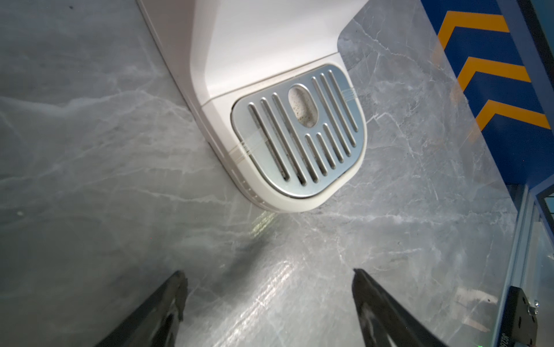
Before approaching the metal grate at (301,157), how far must I move horizontally and vertically to be lined up? Tell me briefly.
About 2.0 centimeters right and 3.7 centimeters up.
Along the approach direction, how far must the gripper still advance to reach the metal grate at (301,157)? Tell me briefly.
About 5.6 centimeters along the axis.
